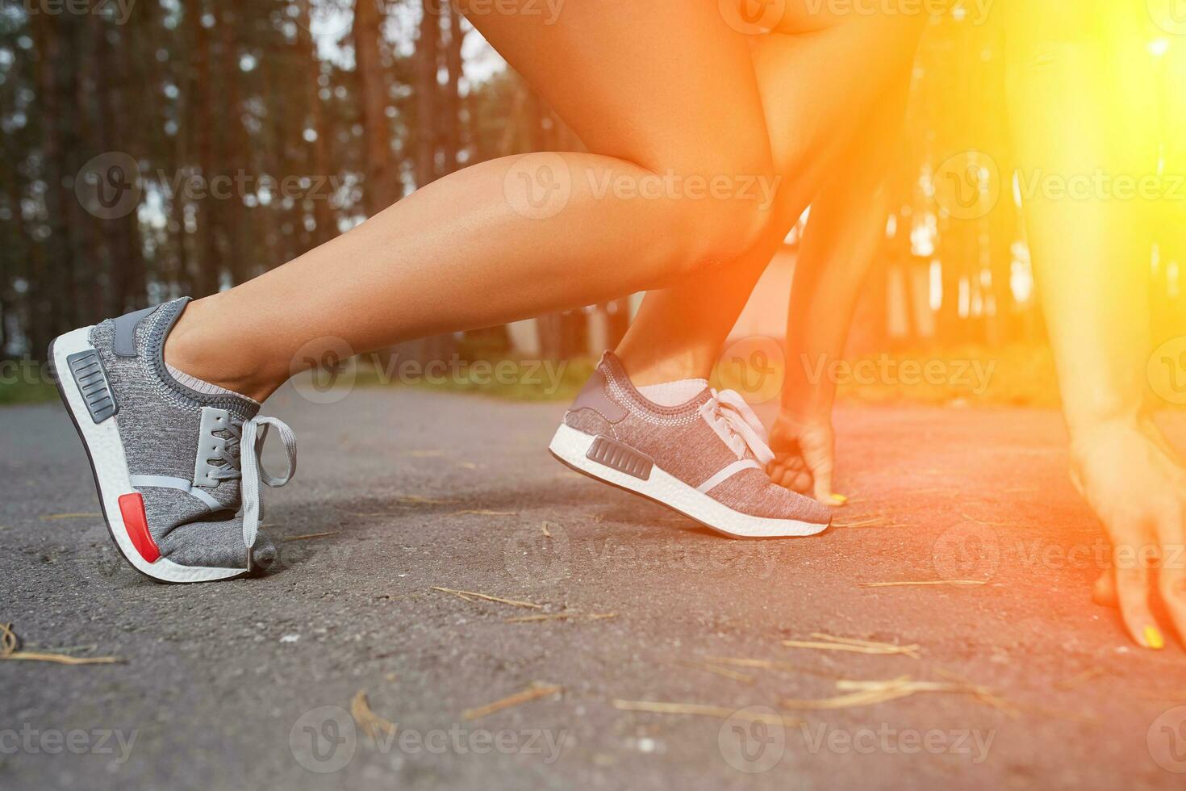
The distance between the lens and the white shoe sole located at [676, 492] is 0.999 meters.
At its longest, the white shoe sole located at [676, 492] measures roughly 0.250 meters.
